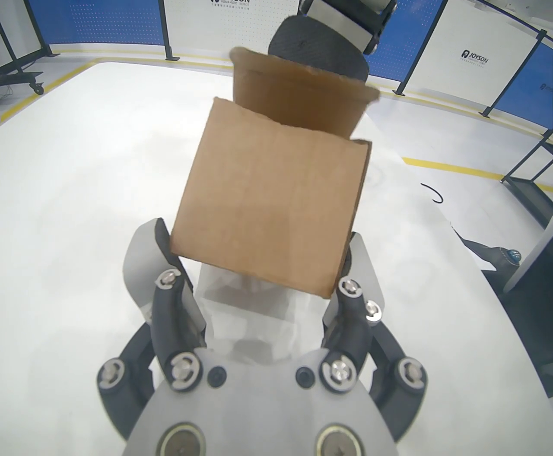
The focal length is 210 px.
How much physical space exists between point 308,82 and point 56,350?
0.657 ft

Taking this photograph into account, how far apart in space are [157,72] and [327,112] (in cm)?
48.1

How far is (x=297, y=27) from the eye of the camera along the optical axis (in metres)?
0.108

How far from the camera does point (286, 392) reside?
5.4cm

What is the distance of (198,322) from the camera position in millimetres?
87

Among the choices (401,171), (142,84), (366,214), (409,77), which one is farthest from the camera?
(409,77)

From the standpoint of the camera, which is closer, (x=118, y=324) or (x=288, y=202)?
(x=288, y=202)

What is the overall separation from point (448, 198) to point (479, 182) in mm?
536

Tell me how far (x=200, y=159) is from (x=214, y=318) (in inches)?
4.09

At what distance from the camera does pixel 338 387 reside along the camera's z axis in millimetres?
54

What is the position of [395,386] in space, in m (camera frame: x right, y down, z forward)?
(0.044, 0.052, 0.065)

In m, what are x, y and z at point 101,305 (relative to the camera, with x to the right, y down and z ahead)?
(-0.110, 0.050, 0.135)

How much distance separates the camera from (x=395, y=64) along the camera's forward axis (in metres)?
2.425

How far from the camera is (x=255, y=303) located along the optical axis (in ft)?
0.504

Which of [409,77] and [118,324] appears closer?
[118,324]

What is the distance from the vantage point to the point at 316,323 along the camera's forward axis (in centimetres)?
15.1

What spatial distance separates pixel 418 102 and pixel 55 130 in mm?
3512

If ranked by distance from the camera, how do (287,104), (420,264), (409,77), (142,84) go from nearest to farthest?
(287,104)
(420,264)
(142,84)
(409,77)

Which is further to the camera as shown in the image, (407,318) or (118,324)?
(407,318)

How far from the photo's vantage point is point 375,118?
6.551ft

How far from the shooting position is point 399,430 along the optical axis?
55 millimetres

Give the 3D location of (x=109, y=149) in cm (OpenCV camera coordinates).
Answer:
(-18.5, -9.8, 23.8)

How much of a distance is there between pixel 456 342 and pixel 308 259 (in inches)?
6.57
